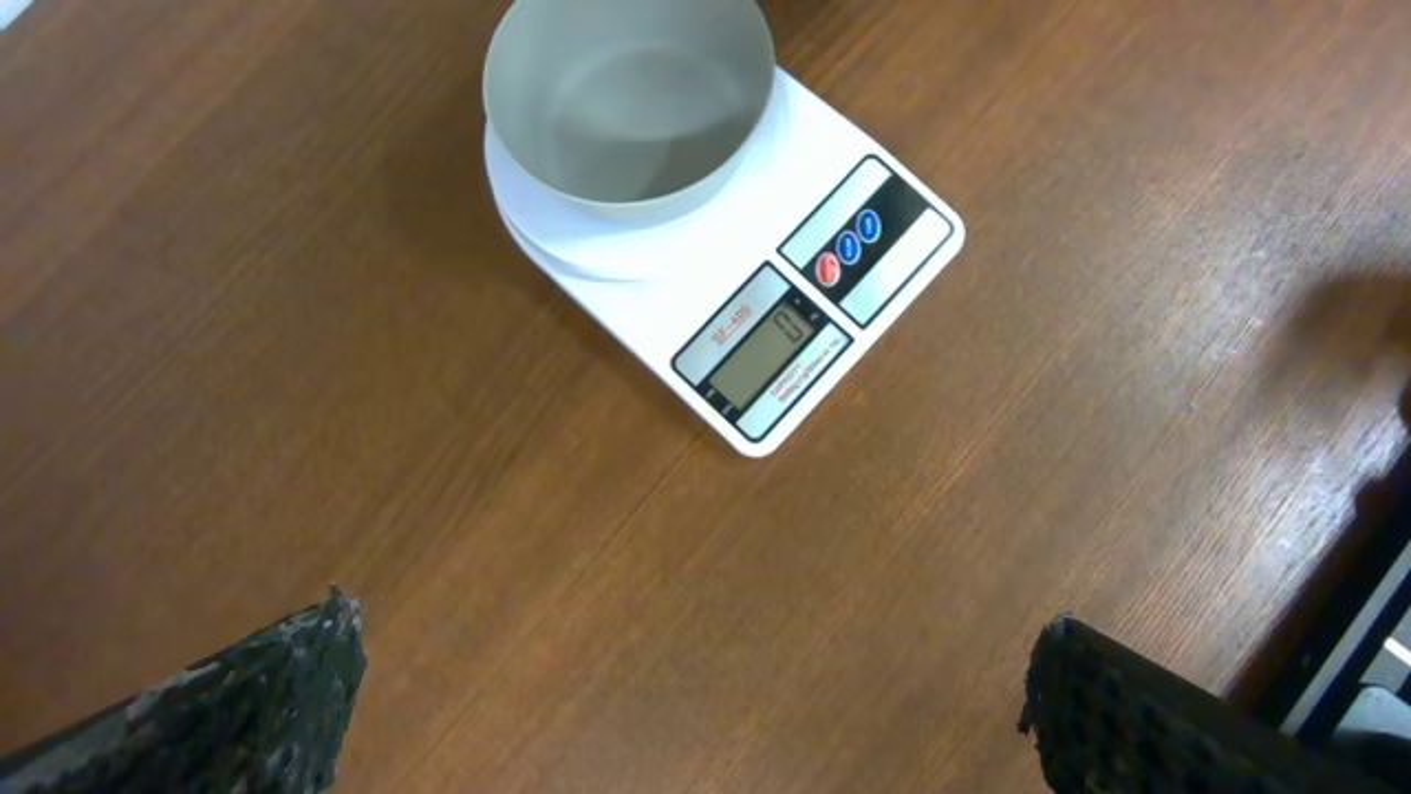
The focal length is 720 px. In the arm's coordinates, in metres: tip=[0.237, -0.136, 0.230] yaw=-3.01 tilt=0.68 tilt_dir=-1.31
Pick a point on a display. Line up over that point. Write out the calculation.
Display: at (785, 331)
Going straight down, the gripper lands at: (757, 584)
Gap right in the image ~ 0.014 m
Gap up in the image ~ 0.114 m
Image right, in the arm's axes = (cos(yaw), sin(yaw)) = (cos(-3.01), sin(-3.01)) = (-0.991, -0.131)
Image up, in the arm's axes = (-sin(yaw), cos(yaw)) = (0.131, -0.991)
Move = gap right * image right + gap up * image up = 0.014 * (-0.991, -0.131) + 0.114 * (0.131, -0.991) = (0.001, -0.115) m
Target = tip + move = (0.237, -0.136) + (0.001, -0.115) = (0.238, -0.251) m
Length of the move = sqrt(0.001**2 + (-0.115)**2) = 0.115 m
Lined up before the move (within 0.02 m)? 0.115 >= 0.02, so no
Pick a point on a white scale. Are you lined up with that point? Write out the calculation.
White scale: at (752, 294)
Going straight down, the gripper lands at: (757, 584)
Gap right in the image ~ -0.001 m
Gap up in the image ~ 0.131 m
Image right, in the arm's axes = (cos(yaw), sin(yaw)) = (cos(-3.01), sin(-3.01)) = (-0.991, -0.131)
Image up, in the arm's axes = (-sin(yaw), cos(yaw)) = (0.131, -0.991)
Move = gap right * image right + gap up * image up = -0.001 * (-0.991, -0.131) + 0.131 * (0.131, -0.991) = (0.018, -0.130) m
Target = tip + move = (0.237, -0.136) + (0.018, -0.130) = (0.255, -0.266) m
Length of the move = sqrt(0.018**2 + (-0.130)**2) = 0.131 m
Lined up (within 0.02 m)? 0.131 >= 0.02, so no
